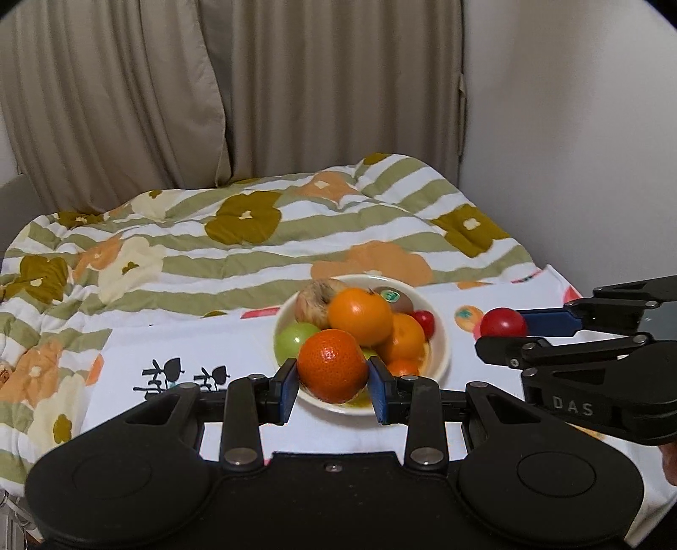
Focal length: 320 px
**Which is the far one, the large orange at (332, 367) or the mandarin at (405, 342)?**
the mandarin

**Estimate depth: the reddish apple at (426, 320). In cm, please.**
33.8 cm

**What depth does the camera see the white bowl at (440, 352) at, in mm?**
318 mm

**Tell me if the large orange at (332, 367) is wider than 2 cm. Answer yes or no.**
yes

